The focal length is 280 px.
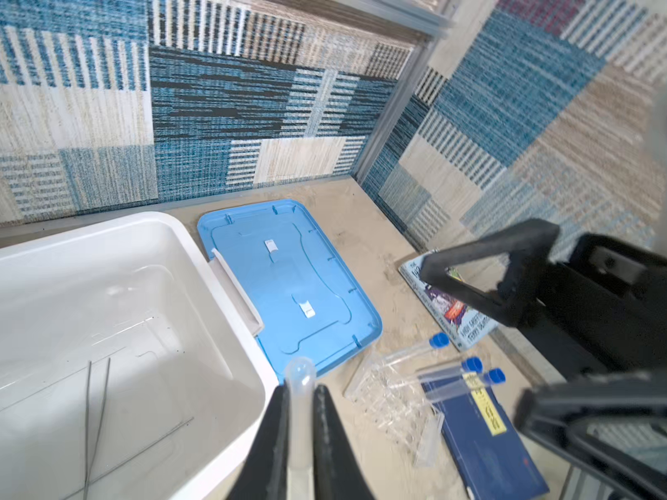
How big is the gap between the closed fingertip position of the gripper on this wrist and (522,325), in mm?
165

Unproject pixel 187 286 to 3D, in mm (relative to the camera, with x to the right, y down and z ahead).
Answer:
(-162, 37, 294)

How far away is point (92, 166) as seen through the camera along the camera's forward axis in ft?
1.33

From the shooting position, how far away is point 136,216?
26.9cm

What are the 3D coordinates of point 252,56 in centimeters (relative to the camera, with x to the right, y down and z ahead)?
(-13.6, -30.0, 44.5)

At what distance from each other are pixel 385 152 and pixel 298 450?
80.3 cm

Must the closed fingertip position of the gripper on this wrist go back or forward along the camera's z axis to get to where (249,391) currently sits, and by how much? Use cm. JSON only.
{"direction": "forward", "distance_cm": 15.3}

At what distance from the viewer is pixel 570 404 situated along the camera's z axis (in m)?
0.09

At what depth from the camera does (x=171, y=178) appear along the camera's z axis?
0.51 m

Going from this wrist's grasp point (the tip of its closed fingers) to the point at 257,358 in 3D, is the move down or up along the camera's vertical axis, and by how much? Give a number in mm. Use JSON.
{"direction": "down", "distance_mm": 40}

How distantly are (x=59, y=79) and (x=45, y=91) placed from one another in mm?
22

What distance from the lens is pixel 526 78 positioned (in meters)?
0.55

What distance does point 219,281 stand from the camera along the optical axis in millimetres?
276

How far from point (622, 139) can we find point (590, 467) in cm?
57.9

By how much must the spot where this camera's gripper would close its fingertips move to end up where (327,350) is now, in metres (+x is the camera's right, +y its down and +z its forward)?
(-0.002, 0.103, 0.365)

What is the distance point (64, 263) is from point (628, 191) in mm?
771

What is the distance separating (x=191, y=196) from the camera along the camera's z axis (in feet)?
1.85

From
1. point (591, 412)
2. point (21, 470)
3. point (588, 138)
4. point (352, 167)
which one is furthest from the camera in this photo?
point (352, 167)

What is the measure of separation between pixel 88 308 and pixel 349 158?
0.68m

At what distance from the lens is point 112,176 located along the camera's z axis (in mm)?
433

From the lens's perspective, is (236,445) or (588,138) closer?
(236,445)

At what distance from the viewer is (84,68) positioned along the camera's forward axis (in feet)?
1.05

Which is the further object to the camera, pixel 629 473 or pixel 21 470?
pixel 21 470

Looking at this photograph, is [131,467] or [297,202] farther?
[297,202]

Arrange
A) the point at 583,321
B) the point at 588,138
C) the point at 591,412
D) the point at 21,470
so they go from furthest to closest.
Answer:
the point at 588,138 → the point at 21,470 → the point at 583,321 → the point at 591,412

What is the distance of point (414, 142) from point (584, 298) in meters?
0.64

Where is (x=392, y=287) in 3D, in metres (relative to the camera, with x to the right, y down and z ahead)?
(0.122, 0.074, 0.622)
